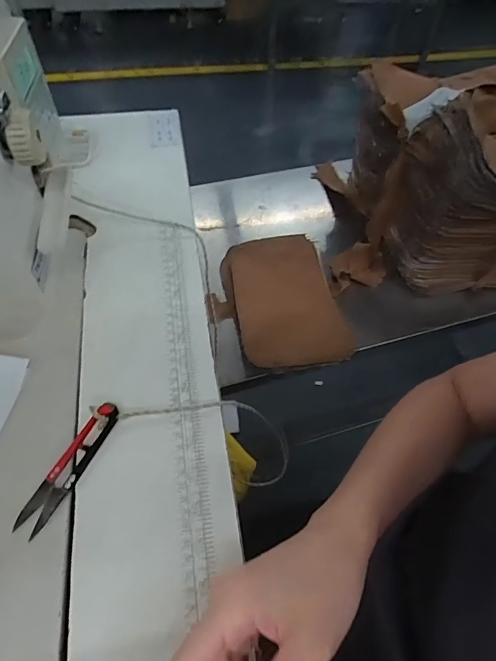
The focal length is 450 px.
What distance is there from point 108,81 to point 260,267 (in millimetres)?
2149

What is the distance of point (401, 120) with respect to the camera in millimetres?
721

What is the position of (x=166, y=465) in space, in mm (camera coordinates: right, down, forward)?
(-61, 101, 335)

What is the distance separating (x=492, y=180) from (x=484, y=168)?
22 mm

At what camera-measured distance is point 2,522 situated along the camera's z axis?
1.013 feet

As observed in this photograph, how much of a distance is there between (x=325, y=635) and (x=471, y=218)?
607mm

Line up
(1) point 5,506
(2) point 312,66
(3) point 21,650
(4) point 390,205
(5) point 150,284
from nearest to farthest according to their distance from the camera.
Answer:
(3) point 21,650 → (1) point 5,506 → (5) point 150,284 → (4) point 390,205 → (2) point 312,66

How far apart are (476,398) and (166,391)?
24.8cm

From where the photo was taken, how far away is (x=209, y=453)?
342 mm

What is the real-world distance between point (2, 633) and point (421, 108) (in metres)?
0.807

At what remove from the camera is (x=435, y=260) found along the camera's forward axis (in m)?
0.740

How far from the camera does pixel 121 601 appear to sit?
285 mm

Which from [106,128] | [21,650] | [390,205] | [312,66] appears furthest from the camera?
[312,66]

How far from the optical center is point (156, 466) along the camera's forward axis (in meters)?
0.333

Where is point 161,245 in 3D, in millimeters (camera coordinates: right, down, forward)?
(-89, -87, 467)

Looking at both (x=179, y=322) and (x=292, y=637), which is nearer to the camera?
(x=292, y=637)

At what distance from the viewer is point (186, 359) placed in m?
0.388

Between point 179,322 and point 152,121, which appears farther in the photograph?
point 152,121

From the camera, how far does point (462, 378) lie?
37.5 centimetres

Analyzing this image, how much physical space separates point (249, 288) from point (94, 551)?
1.516 ft

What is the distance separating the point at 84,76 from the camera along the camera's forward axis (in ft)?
7.766

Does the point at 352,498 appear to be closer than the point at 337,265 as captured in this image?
Yes

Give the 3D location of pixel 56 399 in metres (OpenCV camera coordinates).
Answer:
(-0.155, 0.056, 0.365)
